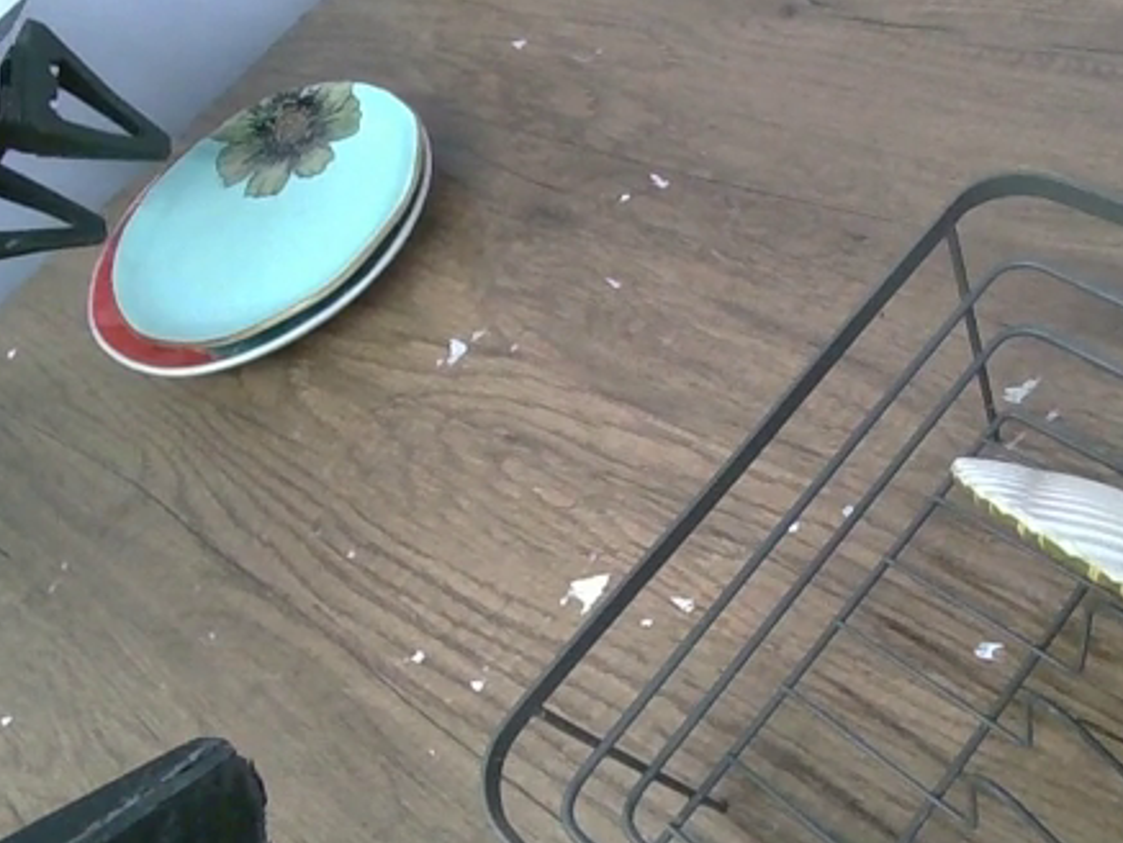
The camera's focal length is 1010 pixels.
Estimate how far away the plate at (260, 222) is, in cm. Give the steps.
Real span ~ 19.4 cm
Edge pixels: (145, 336), (388, 93)
Span in the image = sqrt((388 - 145)**2 + (336 - 93)**2) = 344 px
Distance = focal length * real span / span in the image = 1010 * 19.4 / 344 = 57.0 cm
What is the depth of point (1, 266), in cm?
67.7
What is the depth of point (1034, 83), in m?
0.501
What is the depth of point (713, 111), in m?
0.555
